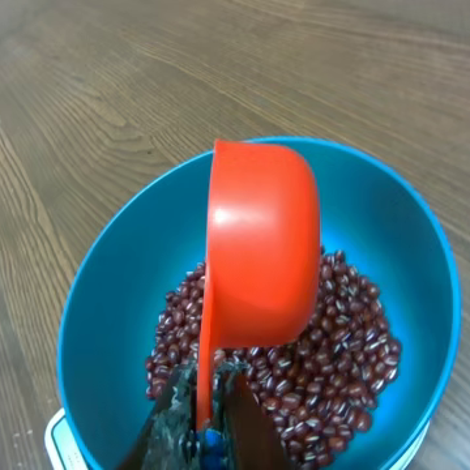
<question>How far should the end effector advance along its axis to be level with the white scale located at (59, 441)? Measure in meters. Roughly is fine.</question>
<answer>0.11 meters</answer>
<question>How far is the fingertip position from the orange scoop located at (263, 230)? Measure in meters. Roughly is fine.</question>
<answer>0.04 meters</answer>
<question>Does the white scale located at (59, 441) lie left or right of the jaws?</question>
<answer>Left</answer>
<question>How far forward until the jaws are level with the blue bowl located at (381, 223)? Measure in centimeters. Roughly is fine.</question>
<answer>11 centimeters</answer>
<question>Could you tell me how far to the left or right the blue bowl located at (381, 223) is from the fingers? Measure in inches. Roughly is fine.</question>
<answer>3 inches to the right</answer>
